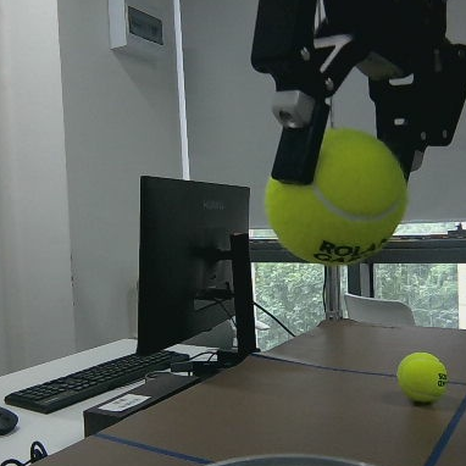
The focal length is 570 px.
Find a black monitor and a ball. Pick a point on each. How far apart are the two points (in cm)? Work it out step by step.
Black monitor: pixel (194, 256), depth ≈ 115.0 cm
Ball: pixel (333, 221), depth ≈ 25.2 cm
Difference across the image ≈ 14.8 cm
Depth difference = 115.0 - 25.2 = 89.8 cm
Total distance = √(difference across the image² + depth difference²) = √(14.8² + 89.8²) = 91.0 cm
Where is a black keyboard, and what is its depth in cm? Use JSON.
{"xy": [48, 397], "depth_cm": 115.9}
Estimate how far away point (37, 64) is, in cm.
228.5
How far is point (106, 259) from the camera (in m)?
2.449
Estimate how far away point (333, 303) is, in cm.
140.3
